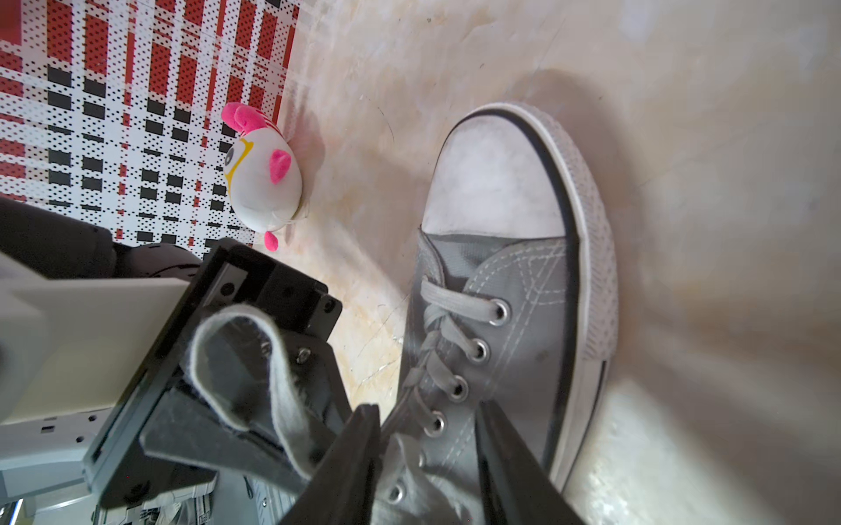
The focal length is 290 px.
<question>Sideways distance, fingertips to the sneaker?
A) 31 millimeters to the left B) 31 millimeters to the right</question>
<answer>B</answer>
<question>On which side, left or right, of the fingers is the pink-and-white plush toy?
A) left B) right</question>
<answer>A</answer>
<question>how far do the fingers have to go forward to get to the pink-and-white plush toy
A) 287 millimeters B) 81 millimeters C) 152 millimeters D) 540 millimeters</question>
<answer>A</answer>
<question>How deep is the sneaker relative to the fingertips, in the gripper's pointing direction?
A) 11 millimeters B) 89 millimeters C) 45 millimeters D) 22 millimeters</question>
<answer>D</answer>
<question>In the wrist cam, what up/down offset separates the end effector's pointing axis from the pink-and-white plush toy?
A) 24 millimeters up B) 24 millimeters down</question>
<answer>A</answer>
